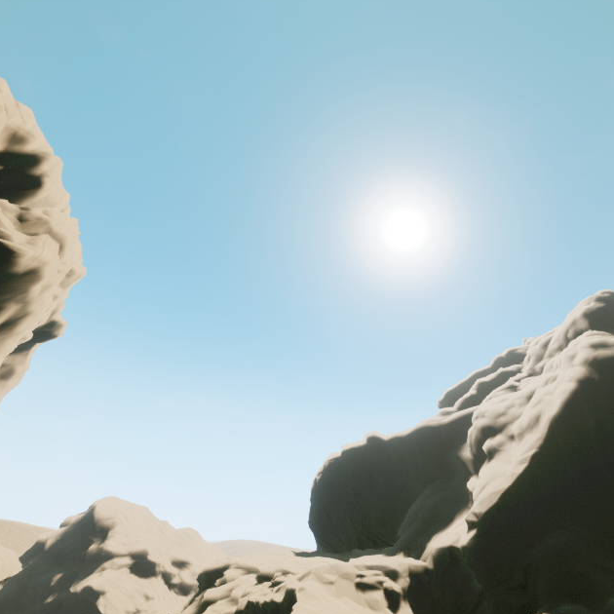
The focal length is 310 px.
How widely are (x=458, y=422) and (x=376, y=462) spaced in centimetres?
1141

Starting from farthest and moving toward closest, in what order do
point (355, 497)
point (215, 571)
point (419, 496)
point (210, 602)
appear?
point (355, 497), point (419, 496), point (215, 571), point (210, 602)

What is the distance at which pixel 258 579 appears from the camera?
893 inches

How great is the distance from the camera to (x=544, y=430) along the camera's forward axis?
20894mm

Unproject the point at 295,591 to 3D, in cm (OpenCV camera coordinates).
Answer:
(-57, 1480, 1627)

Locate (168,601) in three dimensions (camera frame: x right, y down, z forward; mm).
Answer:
(-27746, 59082, 62592)

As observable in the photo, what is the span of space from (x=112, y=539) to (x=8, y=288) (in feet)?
247

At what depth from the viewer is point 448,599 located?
18280 mm

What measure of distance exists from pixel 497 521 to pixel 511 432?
8619 millimetres

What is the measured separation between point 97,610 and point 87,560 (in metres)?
14.7

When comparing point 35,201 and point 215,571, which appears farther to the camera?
point 215,571

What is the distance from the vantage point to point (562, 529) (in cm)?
1664

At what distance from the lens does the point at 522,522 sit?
17.9m

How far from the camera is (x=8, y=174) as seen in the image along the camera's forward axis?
24.0 meters

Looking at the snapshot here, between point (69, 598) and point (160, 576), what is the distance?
15471 millimetres

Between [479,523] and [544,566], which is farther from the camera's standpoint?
[479,523]

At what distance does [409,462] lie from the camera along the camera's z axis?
36.4 metres

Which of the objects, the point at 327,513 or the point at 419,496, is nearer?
the point at 419,496

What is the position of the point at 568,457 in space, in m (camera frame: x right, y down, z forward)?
(16.31, 9.40, 19.43)

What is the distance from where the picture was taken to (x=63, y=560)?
68.0 m

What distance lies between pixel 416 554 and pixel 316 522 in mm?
22499

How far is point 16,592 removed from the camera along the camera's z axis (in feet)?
204

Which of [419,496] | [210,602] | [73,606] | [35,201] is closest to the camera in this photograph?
[210,602]
